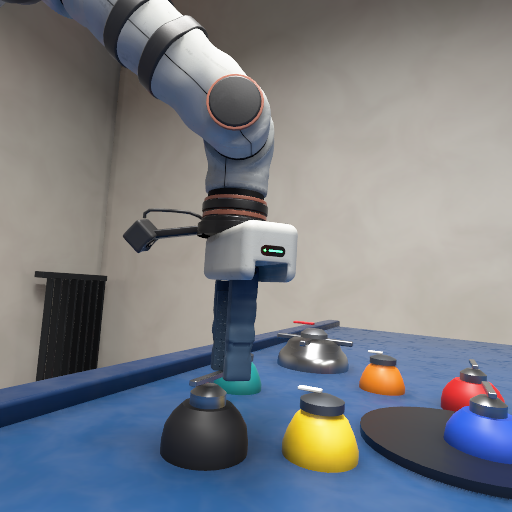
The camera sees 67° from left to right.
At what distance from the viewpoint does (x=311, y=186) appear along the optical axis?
235.2cm

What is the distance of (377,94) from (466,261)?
1.059 meters

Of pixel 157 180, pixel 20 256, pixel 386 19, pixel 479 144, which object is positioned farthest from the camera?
pixel 157 180

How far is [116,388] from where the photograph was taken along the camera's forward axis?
0.490m

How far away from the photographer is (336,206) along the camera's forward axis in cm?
227.6

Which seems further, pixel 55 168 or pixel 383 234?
pixel 55 168

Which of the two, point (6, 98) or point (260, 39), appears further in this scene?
point (260, 39)

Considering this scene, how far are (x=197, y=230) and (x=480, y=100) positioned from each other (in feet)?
7.188

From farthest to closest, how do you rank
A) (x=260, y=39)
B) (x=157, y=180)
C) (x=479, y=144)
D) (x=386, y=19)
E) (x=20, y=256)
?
(x=157, y=180) > (x=260, y=39) > (x=20, y=256) > (x=386, y=19) > (x=479, y=144)

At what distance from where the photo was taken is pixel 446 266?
2.007 metres

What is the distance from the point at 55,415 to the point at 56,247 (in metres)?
2.523

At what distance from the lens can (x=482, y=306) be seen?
6.311 feet

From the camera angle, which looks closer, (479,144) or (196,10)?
(479,144)

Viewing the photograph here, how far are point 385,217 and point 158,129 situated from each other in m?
1.771

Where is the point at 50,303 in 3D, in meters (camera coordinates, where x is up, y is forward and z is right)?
(-0.296, 2.432, -1.282)

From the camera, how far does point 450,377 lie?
733 millimetres

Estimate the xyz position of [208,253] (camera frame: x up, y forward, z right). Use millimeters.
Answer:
(2, 374, -46)

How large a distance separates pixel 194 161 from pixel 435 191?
1.565m

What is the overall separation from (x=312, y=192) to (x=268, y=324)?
33.21 inches

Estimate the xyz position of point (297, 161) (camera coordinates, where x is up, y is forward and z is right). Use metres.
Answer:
(0.583, 2.405, 0.256)

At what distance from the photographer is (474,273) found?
1952mm

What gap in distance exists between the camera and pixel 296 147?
2417 millimetres

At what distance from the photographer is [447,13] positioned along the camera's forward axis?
2.125m
